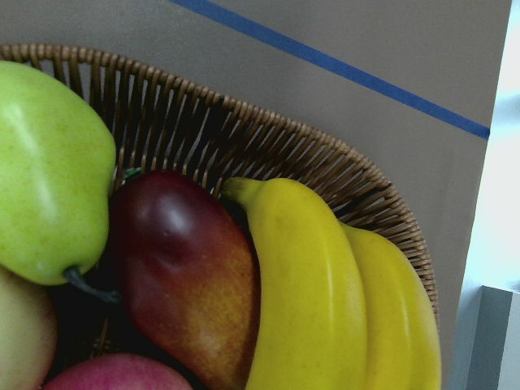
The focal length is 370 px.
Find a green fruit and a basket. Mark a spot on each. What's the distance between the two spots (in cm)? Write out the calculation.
Green fruit: at (57, 144), depth ≈ 13.4 cm
Basket: at (168, 122), depth ≈ 19.5 cm
Gap in the image plane ≈ 3.2 cm
Depth gap = 19.5 − 13.4 = 6.1 cm
Distance = √(gap in the image plane² + depth gap²) = √(3.2² + 6.1²) = 6.9 cm
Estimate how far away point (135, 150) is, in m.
0.20
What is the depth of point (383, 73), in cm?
26.7
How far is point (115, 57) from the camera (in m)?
0.17
